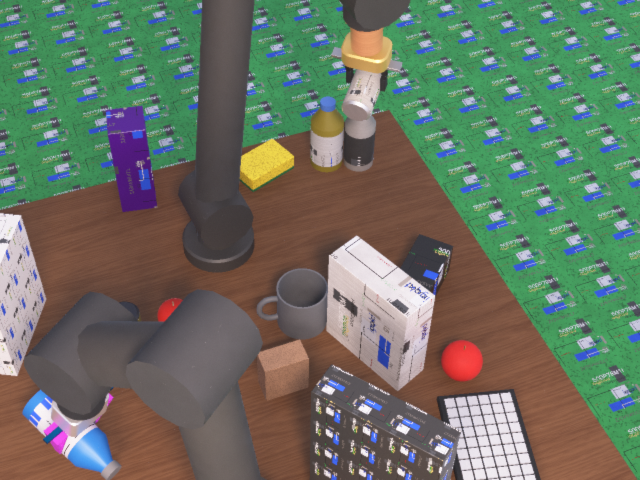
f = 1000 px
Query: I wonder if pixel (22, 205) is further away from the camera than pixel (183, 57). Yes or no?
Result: No
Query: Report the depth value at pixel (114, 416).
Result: 5.4ft
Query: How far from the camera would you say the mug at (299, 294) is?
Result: 5.9ft
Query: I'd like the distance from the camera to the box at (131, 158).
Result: 6.0ft
